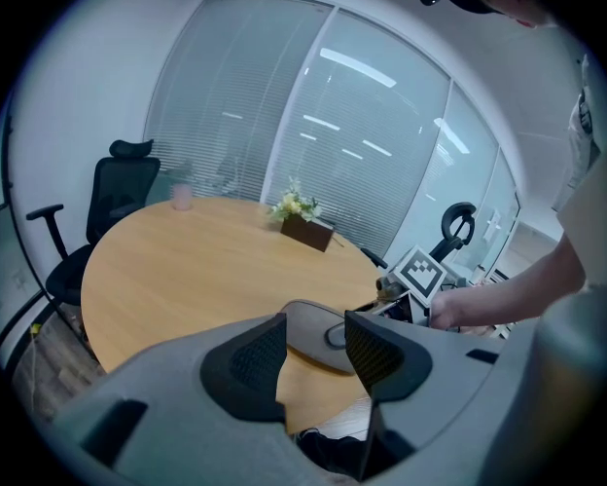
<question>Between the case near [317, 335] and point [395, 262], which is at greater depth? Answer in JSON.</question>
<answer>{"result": "point [395, 262]"}</answer>
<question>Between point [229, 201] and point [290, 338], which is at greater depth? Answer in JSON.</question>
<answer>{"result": "point [229, 201]"}</answer>
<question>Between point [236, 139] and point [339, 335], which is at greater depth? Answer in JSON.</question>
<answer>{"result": "point [236, 139]"}</answer>
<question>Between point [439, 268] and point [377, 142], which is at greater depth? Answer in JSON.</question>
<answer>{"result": "point [377, 142]"}</answer>
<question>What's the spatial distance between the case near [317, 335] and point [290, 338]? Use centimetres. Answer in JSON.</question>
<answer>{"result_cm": 4.3}</answer>
